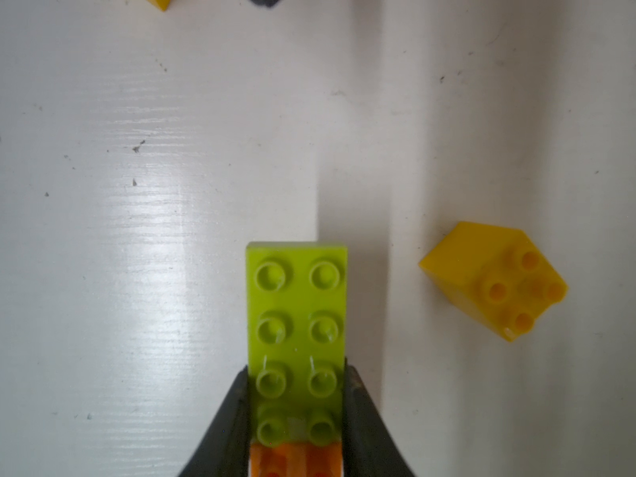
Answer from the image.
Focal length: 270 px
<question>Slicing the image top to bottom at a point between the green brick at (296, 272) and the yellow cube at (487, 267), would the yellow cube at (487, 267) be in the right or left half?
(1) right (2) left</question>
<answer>1</answer>
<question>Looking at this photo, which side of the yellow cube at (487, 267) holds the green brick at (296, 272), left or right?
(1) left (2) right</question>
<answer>1</answer>
